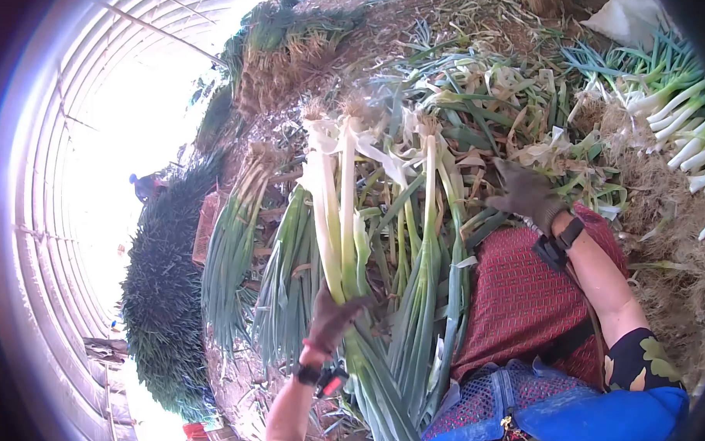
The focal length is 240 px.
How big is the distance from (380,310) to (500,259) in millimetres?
352

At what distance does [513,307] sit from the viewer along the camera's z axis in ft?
1.13

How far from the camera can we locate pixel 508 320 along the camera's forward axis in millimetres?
340

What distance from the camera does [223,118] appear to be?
2822 millimetres

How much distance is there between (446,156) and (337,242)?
0.42 metres

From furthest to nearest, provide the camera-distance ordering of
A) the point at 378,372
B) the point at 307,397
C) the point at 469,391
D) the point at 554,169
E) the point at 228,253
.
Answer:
the point at 228,253
the point at 554,169
the point at 378,372
the point at 307,397
the point at 469,391

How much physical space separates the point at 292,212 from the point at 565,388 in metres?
0.78

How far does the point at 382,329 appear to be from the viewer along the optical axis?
0.59 metres

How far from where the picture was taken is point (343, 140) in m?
0.42

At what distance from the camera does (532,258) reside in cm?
34.6

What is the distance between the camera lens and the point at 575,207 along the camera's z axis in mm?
346

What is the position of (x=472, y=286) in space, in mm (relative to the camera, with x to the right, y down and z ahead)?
(251, 138, 445)

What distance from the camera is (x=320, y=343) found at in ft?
1.11

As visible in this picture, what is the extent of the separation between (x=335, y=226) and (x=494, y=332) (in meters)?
0.36

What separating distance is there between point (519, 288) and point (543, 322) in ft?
0.28

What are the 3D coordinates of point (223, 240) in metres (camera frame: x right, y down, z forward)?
(-0.619, 0.091, 1.018)

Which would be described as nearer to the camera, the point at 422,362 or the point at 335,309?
the point at 335,309

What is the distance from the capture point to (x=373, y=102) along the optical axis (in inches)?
41.46

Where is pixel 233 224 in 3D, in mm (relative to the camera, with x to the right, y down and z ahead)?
(-566, 13, 1031)

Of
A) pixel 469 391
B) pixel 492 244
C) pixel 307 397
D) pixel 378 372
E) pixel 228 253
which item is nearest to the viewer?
pixel 469 391

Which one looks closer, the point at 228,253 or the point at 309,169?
the point at 309,169

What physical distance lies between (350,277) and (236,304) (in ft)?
2.87
